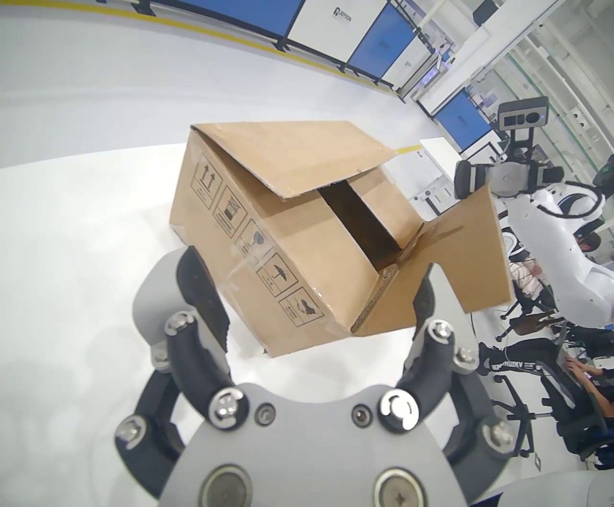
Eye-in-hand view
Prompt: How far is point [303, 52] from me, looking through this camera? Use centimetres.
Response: 297.7

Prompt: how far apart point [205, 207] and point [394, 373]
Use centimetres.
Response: 42.9

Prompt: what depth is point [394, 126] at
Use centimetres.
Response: 375.0

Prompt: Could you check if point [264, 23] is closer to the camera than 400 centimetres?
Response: yes

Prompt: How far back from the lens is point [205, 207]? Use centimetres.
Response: 25.0

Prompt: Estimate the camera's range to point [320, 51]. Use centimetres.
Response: 302.2

